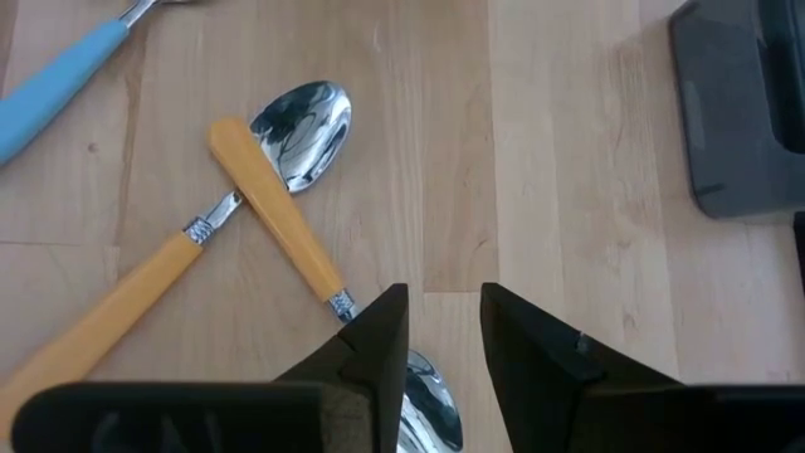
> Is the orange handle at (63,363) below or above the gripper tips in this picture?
In the picture, the orange handle at (63,363) is below the gripper tips.
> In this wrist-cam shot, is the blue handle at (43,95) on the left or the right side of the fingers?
Should be left.
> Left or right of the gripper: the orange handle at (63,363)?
Looks like left.
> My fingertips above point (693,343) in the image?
Yes.
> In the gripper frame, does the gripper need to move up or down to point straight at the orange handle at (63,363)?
Move the gripper down.
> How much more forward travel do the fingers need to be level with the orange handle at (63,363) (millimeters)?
32 millimeters from the fingertips.
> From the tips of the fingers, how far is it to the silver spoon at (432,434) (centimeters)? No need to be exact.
Distance is 10 centimeters.
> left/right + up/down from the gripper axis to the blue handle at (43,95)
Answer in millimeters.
Move 157 millimeters to the left and 49 millimeters up.
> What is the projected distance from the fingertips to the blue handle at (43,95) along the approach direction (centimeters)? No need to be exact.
8 centimeters in the pointing direction.
